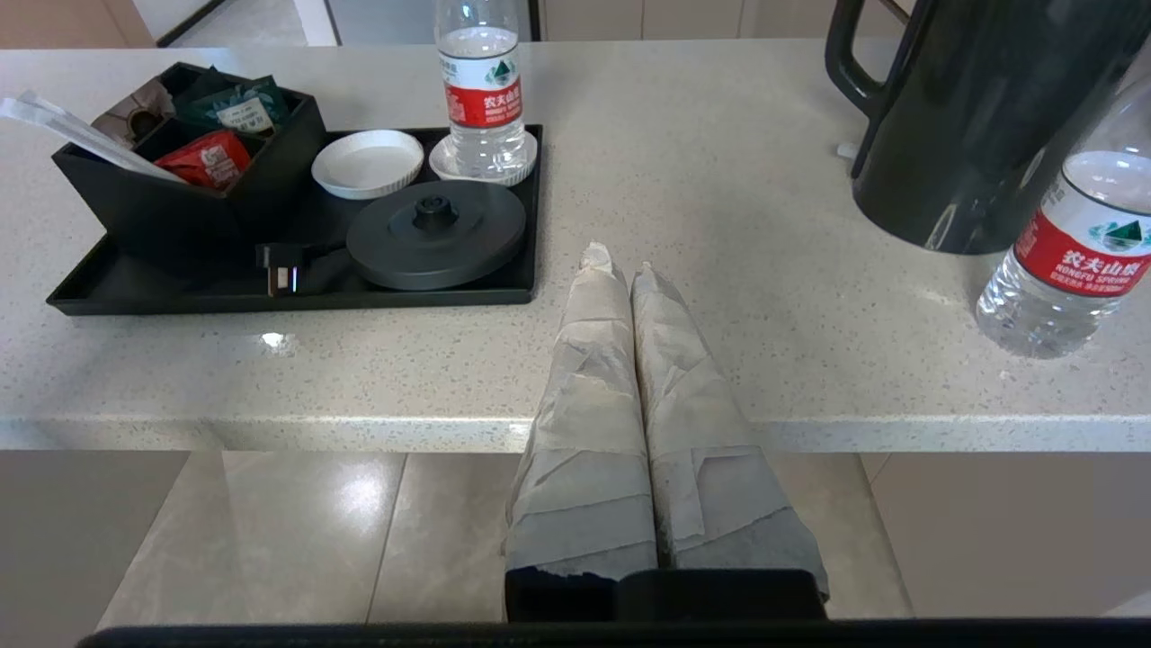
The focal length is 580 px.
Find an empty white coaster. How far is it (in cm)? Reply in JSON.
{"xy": [366, 162], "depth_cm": 50.8}
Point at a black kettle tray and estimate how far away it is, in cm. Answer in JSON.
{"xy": [107, 286], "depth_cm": 40.9}
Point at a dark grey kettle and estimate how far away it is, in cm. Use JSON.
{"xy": [970, 116], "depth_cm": 37.4}
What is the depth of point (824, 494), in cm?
120.8
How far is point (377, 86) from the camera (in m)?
0.62
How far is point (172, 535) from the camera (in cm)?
118.3
